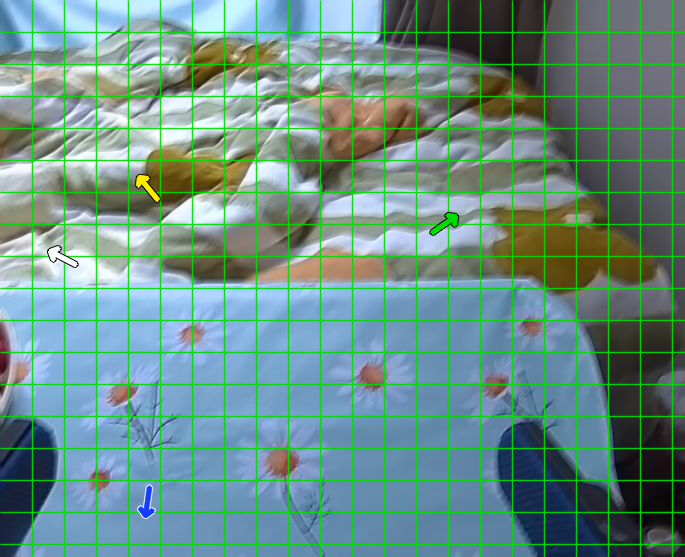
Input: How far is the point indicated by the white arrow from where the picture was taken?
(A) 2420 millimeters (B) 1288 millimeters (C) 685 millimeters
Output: C
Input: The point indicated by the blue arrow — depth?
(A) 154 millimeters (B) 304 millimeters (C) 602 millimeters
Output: B
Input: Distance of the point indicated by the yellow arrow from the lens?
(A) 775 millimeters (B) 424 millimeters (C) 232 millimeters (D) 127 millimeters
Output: A
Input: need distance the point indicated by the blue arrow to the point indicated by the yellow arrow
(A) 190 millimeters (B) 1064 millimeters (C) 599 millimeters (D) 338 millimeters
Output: C
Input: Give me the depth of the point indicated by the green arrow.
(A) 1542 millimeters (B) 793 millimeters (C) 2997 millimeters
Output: B
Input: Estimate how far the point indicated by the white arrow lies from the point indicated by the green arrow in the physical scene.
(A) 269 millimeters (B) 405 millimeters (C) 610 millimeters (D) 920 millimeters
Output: C
